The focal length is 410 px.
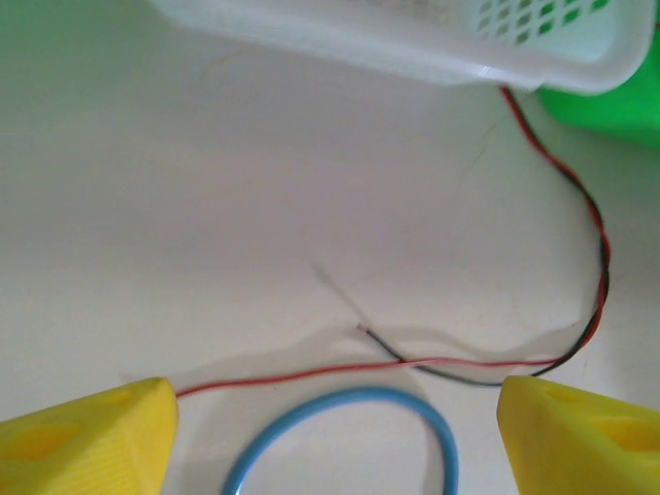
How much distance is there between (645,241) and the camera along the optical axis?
0.338 metres

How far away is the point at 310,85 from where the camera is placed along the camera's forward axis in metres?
0.246

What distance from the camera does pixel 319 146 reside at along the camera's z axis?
0.248 m

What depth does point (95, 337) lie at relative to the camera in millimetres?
210

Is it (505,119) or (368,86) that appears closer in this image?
(368,86)

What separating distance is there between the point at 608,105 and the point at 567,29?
2.35 inches

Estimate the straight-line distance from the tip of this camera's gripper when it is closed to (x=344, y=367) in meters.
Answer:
0.165

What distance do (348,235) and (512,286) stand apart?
0.133 m

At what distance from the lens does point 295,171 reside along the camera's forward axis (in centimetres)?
24.3

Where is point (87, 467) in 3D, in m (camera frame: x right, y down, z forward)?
(-0.038, 0.035, 0.063)

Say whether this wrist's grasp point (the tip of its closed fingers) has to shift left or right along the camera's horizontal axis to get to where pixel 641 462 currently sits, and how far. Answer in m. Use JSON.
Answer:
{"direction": "right", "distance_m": 0.043}

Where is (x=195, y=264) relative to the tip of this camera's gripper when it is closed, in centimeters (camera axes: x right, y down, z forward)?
(-7.7, -2.5, 13.2)

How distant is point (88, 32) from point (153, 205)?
9.4cm

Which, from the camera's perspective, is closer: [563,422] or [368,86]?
[563,422]

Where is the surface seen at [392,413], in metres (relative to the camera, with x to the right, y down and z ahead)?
(0.040, 0.108, 0.264)

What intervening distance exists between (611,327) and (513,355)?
0.101 meters

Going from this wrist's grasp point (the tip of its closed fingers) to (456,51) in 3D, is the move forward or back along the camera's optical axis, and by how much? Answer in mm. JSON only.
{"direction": "forward", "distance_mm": 62}

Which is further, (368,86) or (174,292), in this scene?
(368,86)

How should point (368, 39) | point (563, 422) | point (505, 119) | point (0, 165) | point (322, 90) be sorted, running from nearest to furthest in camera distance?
1. point (563, 422)
2. point (368, 39)
3. point (0, 165)
4. point (322, 90)
5. point (505, 119)

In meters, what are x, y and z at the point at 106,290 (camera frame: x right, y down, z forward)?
(-0.117, 0.023, 0.211)

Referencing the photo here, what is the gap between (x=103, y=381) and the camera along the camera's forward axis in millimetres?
211

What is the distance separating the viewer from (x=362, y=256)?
0.843 ft

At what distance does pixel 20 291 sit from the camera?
19.9 centimetres

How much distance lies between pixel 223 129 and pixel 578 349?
30.3 cm

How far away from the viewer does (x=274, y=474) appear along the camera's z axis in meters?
0.240

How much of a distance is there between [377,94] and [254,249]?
126 millimetres

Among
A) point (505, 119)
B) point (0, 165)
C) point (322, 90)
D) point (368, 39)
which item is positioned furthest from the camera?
point (505, 119)
